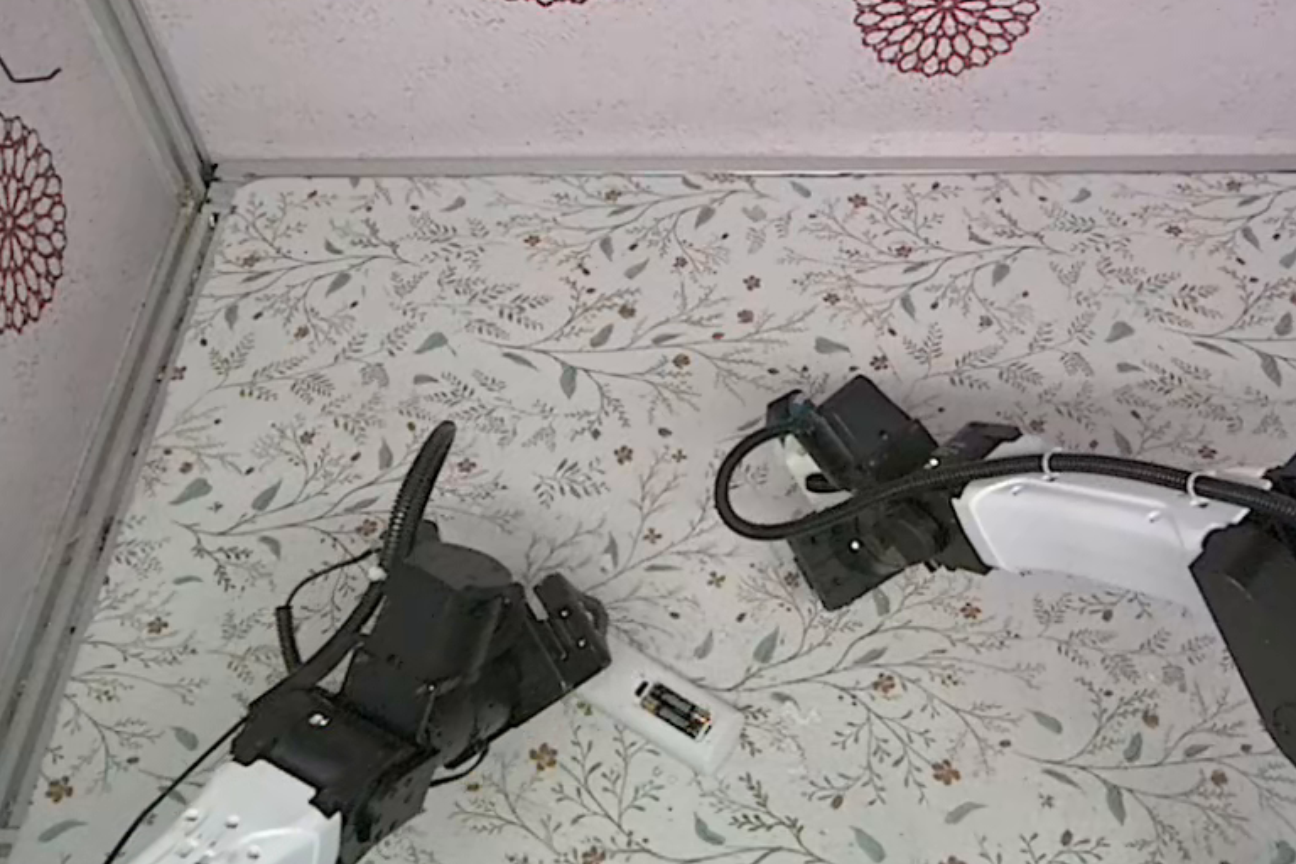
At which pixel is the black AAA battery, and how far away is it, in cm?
(674, 707), 87.7 cm
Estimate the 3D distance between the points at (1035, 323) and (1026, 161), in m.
0.222
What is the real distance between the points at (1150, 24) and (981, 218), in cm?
23.5
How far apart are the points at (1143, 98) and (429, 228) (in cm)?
70.5
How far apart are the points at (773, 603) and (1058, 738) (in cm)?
22.3
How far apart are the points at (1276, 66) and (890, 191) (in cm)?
38.7
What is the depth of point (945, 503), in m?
0.690
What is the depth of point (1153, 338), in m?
1.111
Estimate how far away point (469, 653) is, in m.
0.675
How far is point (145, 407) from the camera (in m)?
1.080
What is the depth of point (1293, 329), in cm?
111.3
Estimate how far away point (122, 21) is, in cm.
111.3
